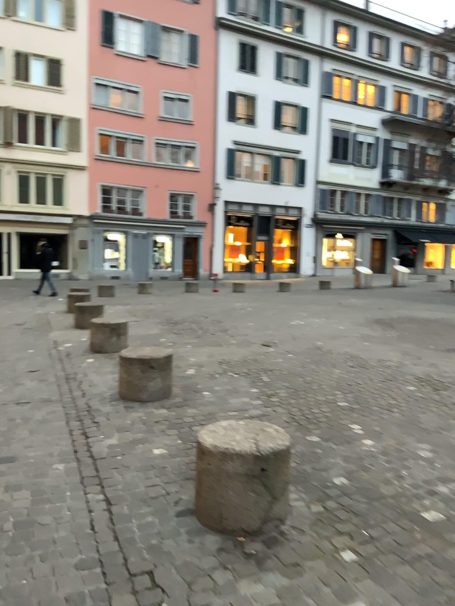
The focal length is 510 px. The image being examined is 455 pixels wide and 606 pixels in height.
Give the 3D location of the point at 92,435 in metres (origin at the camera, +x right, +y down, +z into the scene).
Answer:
(-0.93, 0.97, 3.53)

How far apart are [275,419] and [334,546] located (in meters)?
1.71

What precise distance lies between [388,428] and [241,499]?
1.85 m

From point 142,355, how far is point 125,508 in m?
1.98

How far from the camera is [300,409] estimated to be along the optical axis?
4180 mm

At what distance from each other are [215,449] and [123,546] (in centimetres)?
59

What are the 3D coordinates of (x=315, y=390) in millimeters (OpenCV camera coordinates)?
(817, 869, 4664)

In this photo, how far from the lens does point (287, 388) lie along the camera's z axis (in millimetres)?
4691

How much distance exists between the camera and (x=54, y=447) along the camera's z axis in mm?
3283

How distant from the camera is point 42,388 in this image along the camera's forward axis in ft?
14.5

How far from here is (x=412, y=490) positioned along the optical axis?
285cm

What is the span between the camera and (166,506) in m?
2.61

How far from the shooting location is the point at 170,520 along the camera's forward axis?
247 centimetres

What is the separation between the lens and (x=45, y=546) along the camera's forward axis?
7.33ft

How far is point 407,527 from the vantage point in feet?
8.10

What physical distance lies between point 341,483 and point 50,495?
1.61m

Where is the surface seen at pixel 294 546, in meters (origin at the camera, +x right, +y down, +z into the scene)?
(0.30, 1.13, 2.28)
